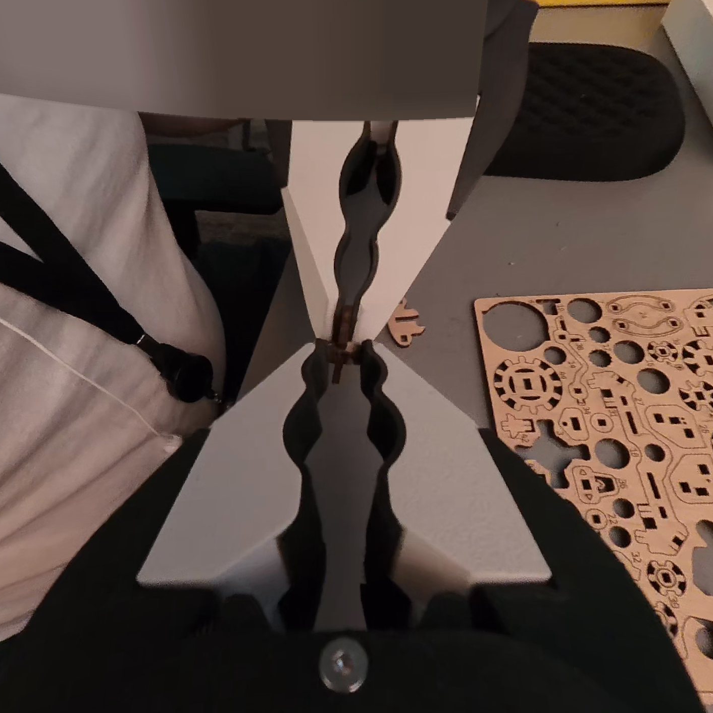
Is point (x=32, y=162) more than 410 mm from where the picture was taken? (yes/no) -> No
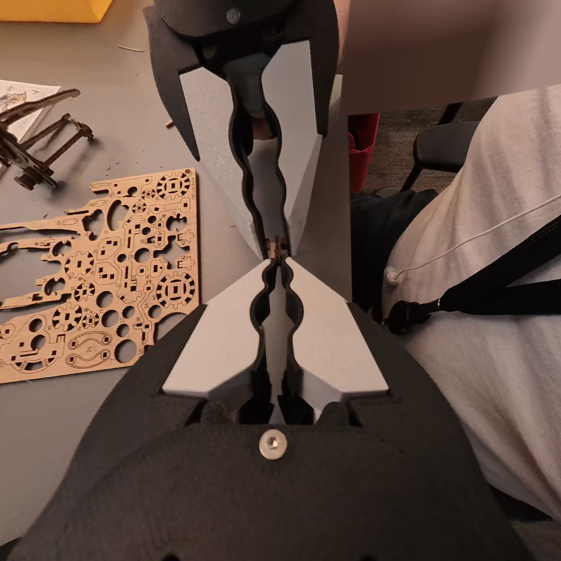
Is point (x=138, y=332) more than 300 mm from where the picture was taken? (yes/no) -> No
